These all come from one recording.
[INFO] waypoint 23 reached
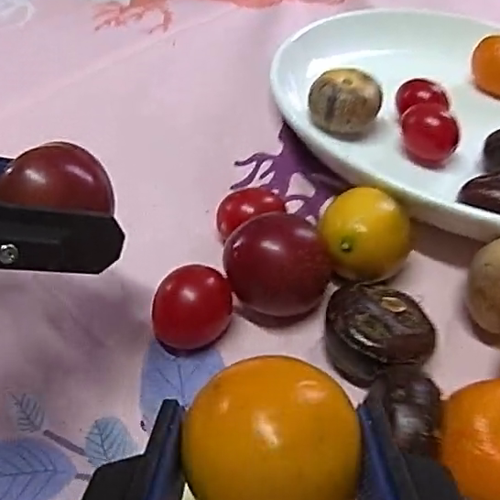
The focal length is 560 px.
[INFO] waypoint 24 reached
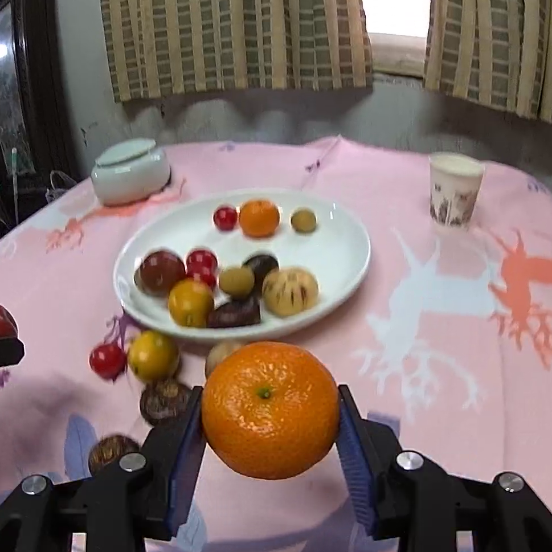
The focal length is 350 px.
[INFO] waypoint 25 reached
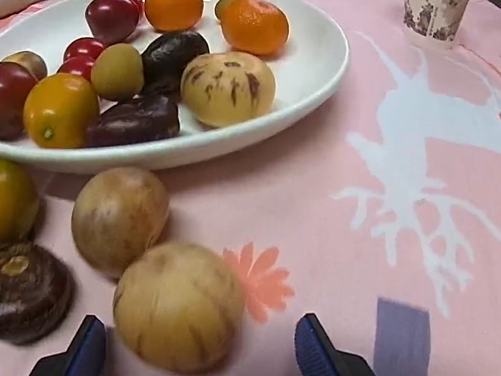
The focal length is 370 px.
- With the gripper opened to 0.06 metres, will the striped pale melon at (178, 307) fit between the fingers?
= yes
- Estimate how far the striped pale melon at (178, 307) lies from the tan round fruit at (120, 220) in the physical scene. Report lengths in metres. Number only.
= 0.037
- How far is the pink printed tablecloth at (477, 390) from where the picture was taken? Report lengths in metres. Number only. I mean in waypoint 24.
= 0.220
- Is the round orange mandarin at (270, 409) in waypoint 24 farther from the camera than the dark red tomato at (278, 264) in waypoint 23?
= no
